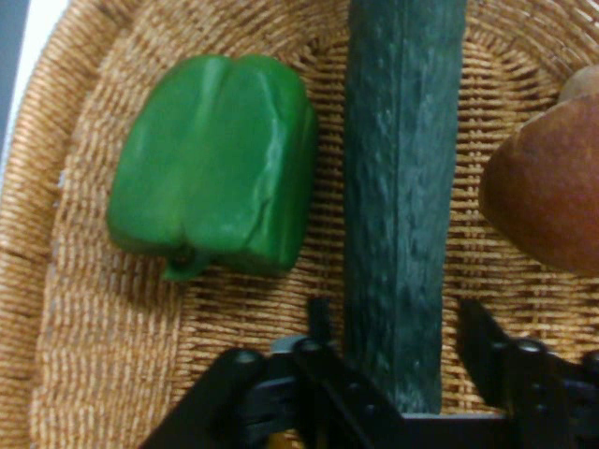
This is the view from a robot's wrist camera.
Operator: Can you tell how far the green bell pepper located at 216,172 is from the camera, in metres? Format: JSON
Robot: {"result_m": 0.205}
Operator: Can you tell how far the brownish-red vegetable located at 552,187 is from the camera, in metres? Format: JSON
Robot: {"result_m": 0.179}
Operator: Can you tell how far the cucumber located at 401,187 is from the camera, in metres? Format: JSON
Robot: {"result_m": 0.181}
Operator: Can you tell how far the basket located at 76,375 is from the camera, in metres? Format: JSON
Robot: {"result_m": 0.235}
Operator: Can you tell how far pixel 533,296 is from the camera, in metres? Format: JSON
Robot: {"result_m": 0.225}
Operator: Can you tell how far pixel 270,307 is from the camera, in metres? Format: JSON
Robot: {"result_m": 0.244}
